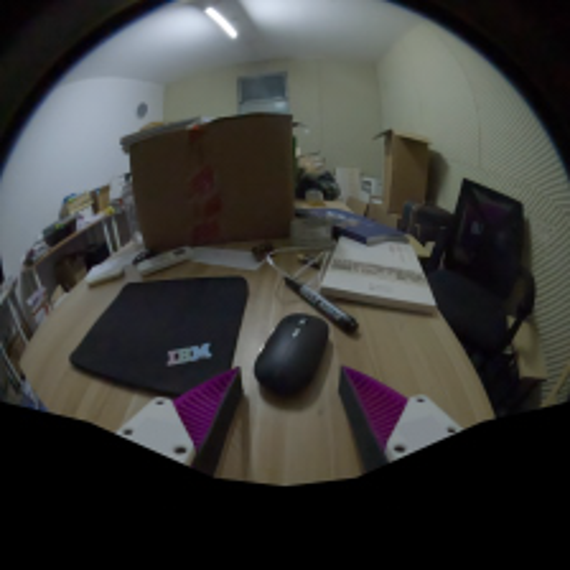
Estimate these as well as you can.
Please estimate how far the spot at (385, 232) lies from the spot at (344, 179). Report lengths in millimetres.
2917
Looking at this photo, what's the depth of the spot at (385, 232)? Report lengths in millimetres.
485
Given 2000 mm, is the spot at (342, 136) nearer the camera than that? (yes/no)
No.
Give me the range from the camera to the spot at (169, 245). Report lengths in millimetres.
513
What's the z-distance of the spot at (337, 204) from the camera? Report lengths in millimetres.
909
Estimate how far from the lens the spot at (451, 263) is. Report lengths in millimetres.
935
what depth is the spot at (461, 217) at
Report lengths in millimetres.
854
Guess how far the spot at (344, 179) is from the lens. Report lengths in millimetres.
2948
